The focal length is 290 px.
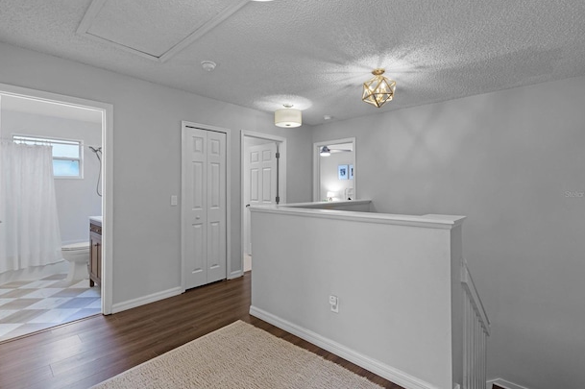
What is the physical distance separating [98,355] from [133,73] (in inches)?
103

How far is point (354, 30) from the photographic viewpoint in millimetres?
2132

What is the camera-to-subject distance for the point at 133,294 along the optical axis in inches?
121

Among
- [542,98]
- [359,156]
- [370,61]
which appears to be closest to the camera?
[370,61]

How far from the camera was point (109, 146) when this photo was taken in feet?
9.50

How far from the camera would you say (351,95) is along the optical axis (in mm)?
3705

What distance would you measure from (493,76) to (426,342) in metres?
2.81

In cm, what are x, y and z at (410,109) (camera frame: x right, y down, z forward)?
(175, -125, 426)

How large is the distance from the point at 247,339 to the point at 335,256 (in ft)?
3.42

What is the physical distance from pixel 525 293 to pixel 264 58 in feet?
12.7

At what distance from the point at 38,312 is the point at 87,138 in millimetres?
3106

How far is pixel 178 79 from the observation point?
3.13m

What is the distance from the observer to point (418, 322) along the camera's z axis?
184cm

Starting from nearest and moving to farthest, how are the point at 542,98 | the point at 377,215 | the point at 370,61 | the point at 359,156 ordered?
the point at 377,215 < the point at 370,61 < the point at 542,98 < the point at 359,156

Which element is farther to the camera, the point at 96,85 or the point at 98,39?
the point at 96,85

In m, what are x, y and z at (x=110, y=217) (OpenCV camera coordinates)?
(-1.84, 0.23, 2.90)

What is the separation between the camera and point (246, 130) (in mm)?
4290

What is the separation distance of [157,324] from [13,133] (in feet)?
12.6

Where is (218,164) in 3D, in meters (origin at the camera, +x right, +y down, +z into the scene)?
(-1.02, -0.41, 3.97)

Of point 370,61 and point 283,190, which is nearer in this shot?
point 370,61

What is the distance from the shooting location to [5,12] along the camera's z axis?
1943 mm

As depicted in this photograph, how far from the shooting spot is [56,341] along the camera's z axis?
238cm

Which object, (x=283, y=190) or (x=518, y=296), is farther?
(x=283, y=190)
